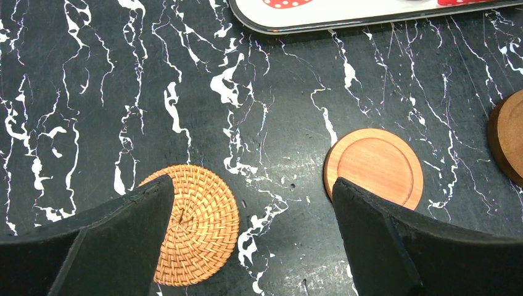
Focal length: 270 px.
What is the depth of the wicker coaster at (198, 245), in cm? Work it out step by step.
Physical size ≈ 9.6 cm
Opposite edges: (185, 165), (200, 281)
Size in the image = √((200 - 185)² + (281 - 165)²) = 117 px
Depth = focal length · physical size / size in the image = 270 · 9.6 / 117 = 22.2 cm
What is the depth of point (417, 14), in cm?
27.4
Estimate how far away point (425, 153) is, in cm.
25.2
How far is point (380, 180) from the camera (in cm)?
23.7
